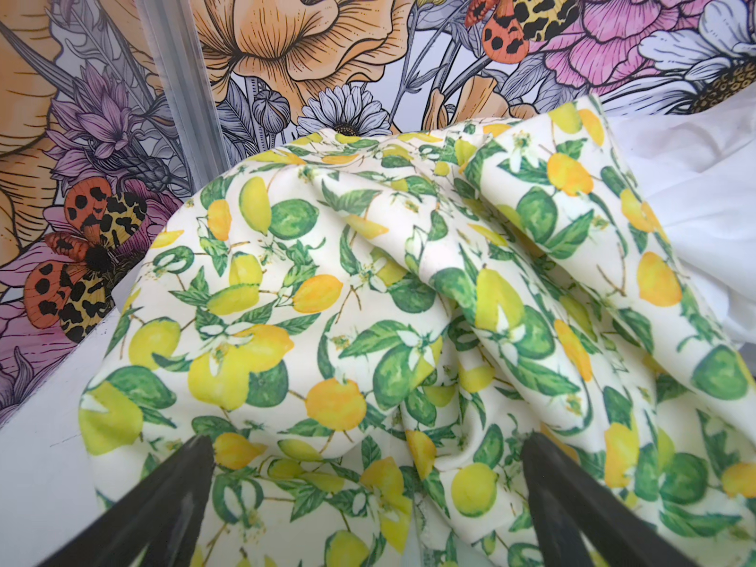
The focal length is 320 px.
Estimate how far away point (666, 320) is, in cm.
12.1
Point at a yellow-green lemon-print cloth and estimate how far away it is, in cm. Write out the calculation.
Location: (394, 302)
Opposite edges: (115, 332), (722, 332)
Size in pixels = 722 - 115 = 607 px
Physical size ~ 23.6 cm
Depth = focal length * physical size / size in pixels = 320 * 23.6 / 607 = 12.4 cm
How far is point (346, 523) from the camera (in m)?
0.14
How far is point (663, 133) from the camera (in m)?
0.27
